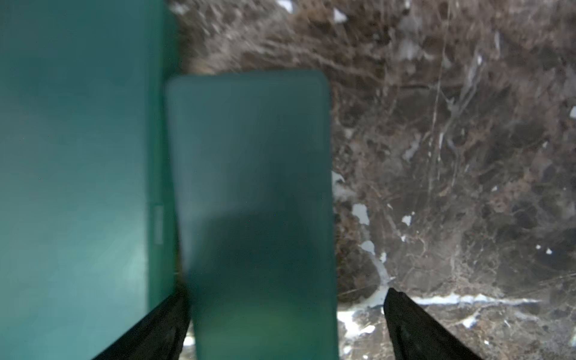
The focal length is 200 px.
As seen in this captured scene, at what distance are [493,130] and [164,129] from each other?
172mm

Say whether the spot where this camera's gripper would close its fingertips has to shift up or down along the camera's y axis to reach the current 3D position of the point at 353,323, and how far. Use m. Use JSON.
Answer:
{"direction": "down", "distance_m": 0.029}

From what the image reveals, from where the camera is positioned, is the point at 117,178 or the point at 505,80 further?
the point at 505,80

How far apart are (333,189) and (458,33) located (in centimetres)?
10.3

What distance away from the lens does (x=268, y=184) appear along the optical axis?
3.19 inches

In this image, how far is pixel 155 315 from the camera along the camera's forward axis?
75 mm

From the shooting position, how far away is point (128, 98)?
0.261 feet

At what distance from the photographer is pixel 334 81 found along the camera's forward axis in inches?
4.27

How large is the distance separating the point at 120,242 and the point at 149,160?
0.034m

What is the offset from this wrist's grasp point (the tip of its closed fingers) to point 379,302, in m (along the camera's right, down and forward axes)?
(0.056, 0.016, 0.026)

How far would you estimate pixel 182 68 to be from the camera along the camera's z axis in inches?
4.12

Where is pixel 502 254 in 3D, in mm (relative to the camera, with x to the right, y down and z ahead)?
(133, 40, 122)

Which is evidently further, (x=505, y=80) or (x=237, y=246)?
(x=505, y=80)

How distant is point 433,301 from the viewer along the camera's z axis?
12.3cm

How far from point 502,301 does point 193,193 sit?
189 millimetres

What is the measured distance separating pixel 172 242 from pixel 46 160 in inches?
2.23

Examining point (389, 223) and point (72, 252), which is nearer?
point (72, 252)

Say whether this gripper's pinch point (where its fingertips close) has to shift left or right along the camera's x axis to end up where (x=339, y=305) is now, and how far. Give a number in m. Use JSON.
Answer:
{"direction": "right", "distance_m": 0.032}

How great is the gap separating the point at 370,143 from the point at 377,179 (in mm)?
20

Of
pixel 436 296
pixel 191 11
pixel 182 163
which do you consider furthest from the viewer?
pixel 436 296

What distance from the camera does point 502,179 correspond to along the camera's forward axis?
0.386 ft

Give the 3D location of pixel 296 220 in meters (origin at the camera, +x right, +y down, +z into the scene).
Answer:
(0.005, 0.014, 0.083)

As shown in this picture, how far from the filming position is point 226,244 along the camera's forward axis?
0.275 feet

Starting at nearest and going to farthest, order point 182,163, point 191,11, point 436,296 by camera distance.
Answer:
1. point 182,163
2. point 191,11
3. point 436,296

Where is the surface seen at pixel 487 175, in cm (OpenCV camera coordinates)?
(11.8, -0.4, 11.7)

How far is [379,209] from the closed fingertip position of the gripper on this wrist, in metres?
0.069

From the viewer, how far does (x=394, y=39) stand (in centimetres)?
10.8
